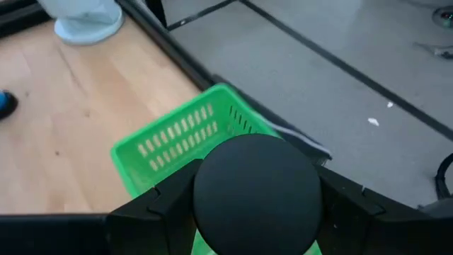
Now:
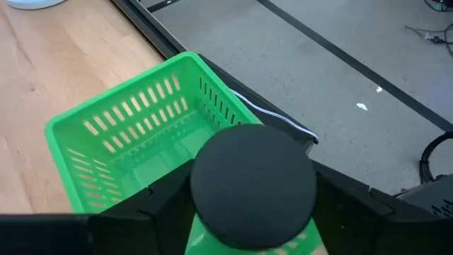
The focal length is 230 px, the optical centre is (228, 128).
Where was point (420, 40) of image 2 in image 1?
[429, 56]
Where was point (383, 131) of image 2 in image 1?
[396, 146]
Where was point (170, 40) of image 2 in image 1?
[200, 72]
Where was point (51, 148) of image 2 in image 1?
[118, 165]
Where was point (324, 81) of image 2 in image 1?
[334, 96]
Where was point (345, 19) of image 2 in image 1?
[353, 37]
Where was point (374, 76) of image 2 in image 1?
[383, 91]
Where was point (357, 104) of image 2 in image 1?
[369, 119]
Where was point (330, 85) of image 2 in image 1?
[340, 101]
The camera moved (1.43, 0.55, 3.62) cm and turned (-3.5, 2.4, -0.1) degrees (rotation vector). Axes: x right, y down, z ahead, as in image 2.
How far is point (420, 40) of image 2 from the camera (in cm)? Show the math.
In image 1: (429, 56)
Lens distortion: small
Corrected for the turn = (429, 56) rotated by (3.5, -2.4, 0.1) degrees = (417, 43)
Parallax in x = 417 − 420 = -3 px, too small to triangulate
Depth by eye ≈ 139.5 cm
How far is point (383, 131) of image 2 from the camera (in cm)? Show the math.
In image 1: (396, 146)
Lens distortion: small
Corrected for the turn = (396, 146) rotated by (3.5, -2.4, 0.1) degrees = (381, 132)
Parallax in x = 381 − 383 = -2 px, too small to triangulate
Depth by eye ≈ 110.0 cm
